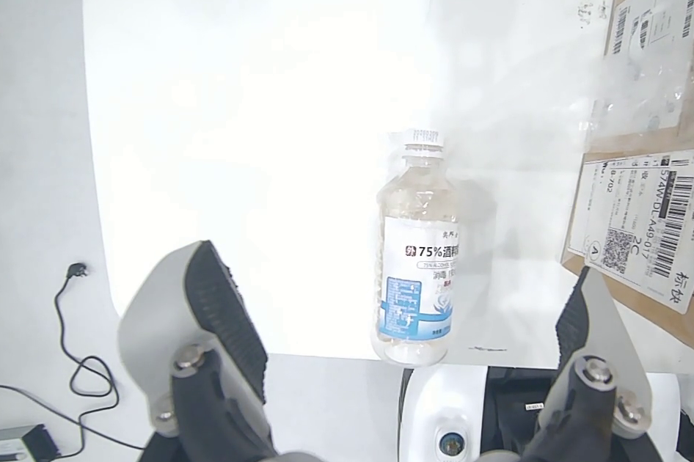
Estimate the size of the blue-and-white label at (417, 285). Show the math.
Real size ≈ 8.8 cm
Edges: (414, 340), (422, 220)
Size in the image = sqrt((422 - 414)^2 + (340 - 220)^2) = 120 px
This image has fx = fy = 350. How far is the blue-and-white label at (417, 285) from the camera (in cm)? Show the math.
Depth = focal length * real size / size in the image = 350 * 8.8 / 120 = 25.7 cm
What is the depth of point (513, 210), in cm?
30.3
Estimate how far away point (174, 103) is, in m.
0.282
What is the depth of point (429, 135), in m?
0.249
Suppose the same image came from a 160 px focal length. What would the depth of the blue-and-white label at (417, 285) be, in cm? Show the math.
Depth = focal length * real size / size in the image = 160 * 8.8 / 120 = 11.7 cm
